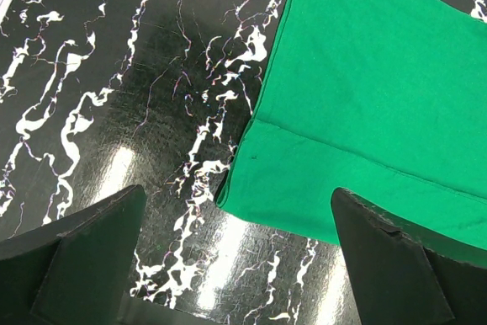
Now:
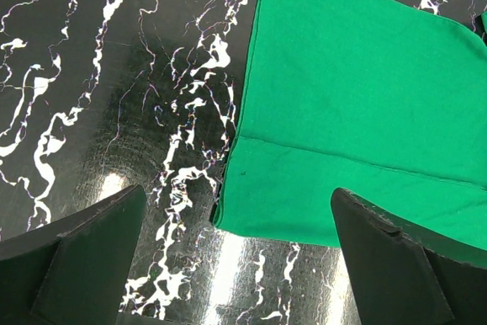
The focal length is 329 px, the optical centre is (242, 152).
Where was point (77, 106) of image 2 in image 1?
[108, 87]
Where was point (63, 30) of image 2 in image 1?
[100, 7]
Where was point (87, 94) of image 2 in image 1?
[119, 76]
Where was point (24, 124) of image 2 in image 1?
[54, 100]
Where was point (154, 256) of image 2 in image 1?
[170, 246]
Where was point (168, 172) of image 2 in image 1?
[192, 163]
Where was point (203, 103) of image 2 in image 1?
[235, 96]
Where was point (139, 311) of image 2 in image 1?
[150, 298]
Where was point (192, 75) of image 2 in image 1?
[226, 66]
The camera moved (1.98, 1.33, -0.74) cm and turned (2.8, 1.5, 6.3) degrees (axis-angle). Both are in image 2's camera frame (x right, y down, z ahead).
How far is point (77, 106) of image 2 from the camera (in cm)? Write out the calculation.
Same point in image 1: (108, 87)
Lens distortion: small
Corrected for the turn = (108, 87) rotated by (-2.8, -1.5, -6.3) degrees = (93, 118)
Shift in x = 93 − 77 = 16 px
Pixels from centre = 93 − 242 = -149 px
Depth = (focal length × move right − pixels from centre × move ahead) ÷ shift = (329 × 1.98 − (-149) × (-0.74)) ÷ 16 = (651.42 − 110.26) ÷ 16 = 541.16 ÷ 16 = 33.8 cm
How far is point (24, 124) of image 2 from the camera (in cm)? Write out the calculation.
Same point in image 1: (54, 100)
Lens distortion: small
Corrected for the turn = (54, 100) rotated by (-2.8, -1.5, -6.3) degrees = (40, 137)
Shift in x = 40 − 24 = 16 px
Pixels from centre = 40 − 242 = -202 px
Depth = (focal length × move right − pixels from centre × move ahead) ÷ shift = (329 × 1.98 − (-202) × (-0.74)) ÷ 16 = (651.42 − 149.48) ÷ 16 = 501.94 ÷ 16 = 31.4 cm
